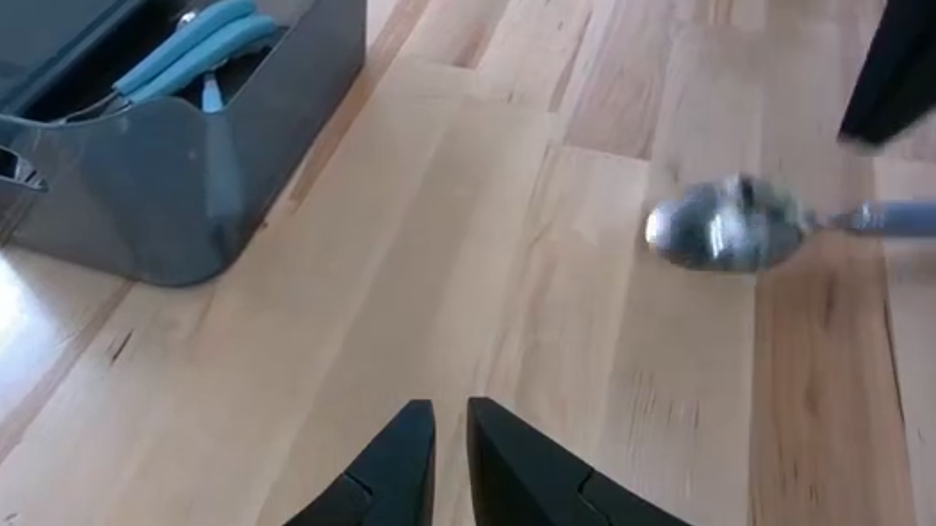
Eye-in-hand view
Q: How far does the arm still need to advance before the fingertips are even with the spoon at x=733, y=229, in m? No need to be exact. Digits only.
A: 0.12
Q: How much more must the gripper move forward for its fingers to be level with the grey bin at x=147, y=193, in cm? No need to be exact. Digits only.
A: 9
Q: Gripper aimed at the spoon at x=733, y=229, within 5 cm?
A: no
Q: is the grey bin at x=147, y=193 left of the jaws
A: yes
